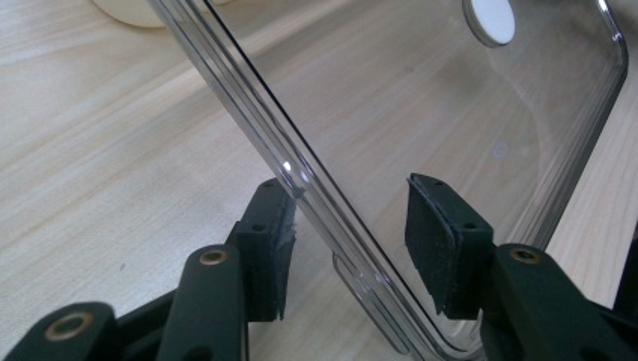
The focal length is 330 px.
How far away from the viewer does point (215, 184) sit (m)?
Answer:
Roughly 0.134 metres
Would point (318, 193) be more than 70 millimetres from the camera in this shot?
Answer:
Yes
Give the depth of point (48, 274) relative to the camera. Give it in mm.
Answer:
Roughly 107 millimetres
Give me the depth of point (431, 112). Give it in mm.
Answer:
Roughly 182 millimetres
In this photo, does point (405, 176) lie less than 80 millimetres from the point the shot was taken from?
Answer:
No
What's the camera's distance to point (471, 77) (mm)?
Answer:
Roughly 203 millimetres
